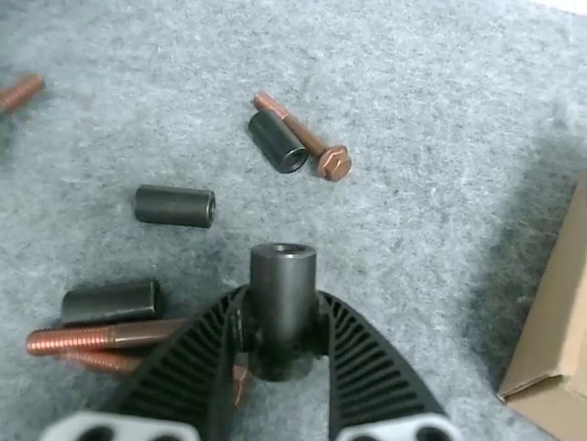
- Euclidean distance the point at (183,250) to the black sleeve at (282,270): 8.6 centimetres
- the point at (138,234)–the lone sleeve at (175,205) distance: 2.3 centimetres
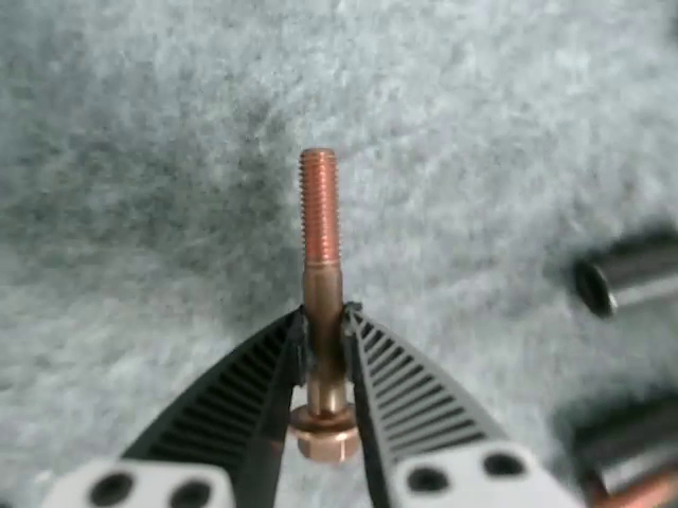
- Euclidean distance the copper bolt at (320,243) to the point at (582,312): 8.1 centimetres
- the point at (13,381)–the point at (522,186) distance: 16.6 centimetres
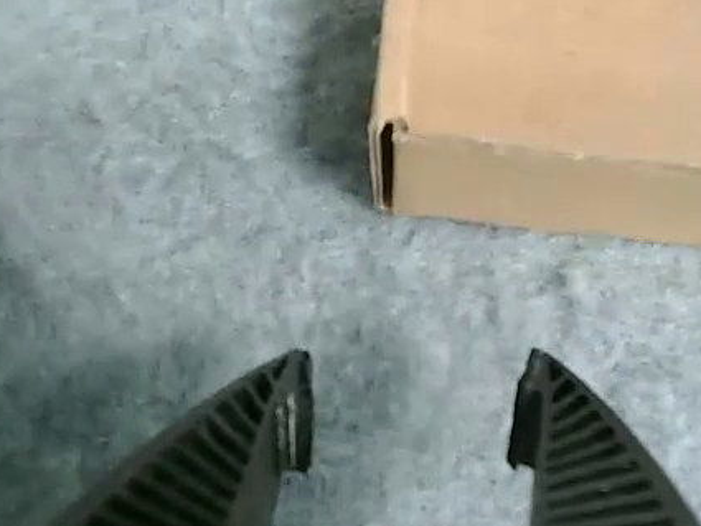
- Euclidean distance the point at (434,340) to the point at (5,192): 10.5 centimetres
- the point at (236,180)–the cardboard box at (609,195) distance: 8.3 centimetres
